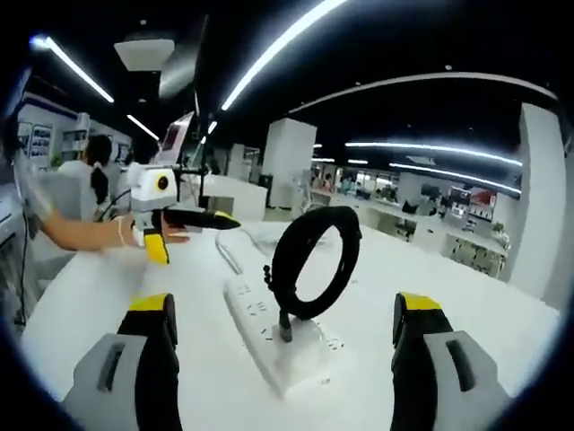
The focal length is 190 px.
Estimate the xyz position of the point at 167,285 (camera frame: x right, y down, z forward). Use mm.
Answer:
(-196, 118, 255)

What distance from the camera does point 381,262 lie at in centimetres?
49.9

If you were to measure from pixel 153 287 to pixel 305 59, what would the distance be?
3288 mm

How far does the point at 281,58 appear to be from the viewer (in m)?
2.296

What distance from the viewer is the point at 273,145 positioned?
4.573 m

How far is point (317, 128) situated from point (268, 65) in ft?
8.802

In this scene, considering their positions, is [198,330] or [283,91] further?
[283,91]

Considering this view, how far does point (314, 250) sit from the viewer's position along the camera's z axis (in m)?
0.531

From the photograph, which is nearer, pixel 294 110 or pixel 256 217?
pixel 256 217

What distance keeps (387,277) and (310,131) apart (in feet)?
15.492

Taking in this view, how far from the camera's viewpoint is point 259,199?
2.224 m

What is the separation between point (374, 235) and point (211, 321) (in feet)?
2.633

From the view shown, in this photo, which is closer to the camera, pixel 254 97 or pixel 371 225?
pixel 371 225

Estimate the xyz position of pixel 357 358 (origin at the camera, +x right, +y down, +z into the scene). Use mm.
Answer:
(87, 174, 169)

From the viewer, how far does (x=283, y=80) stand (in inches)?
116.37

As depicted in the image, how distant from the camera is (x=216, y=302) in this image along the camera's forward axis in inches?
9.92

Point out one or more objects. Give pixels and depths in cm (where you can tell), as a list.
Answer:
- cord [314,260]
- charger [300,337]: 15.4 cm
- power strip [269,337]: 17.5 cm
- desk [81,305]

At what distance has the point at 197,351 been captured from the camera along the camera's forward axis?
0.154 metres
